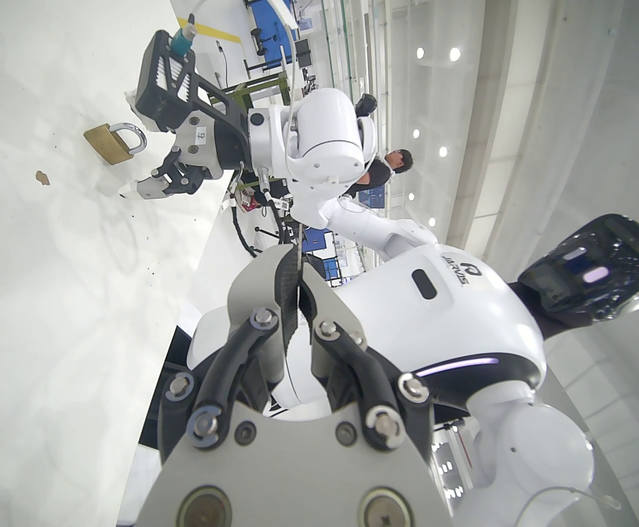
<question>Which one is more distant from the lens: the brass padlock at <107, 145> or the spot at <465, 174>?</question>
<answer>spot at <465, 174></answer>
<question>Determine the additional camera distance of the spot at <529, 382> over the spot at <117, 337>. Give it in centimetres. Number only.</question>
<answer>7.2</answer>
<question>How much distance separates the camera from the spot at <547, 267> in centimetres? Number only.</question>
<answer>42.2</answer>
<question>Looking at this photo, what's the depth of the spot at <443, 207> in centimetres? Number only.</question>
<answer>492.4</answer>
<question>Give me the range from the camera to the spot at <318, 484>. Give it in centimetres. Number only.</question>
<answer>4.9</answer>
<question>Please determine how far apart the brass padlock at <107, 145> and the spot at <547, 267> are. Give it in centimetres. Number only.</question>
<answer>72.4</answer>
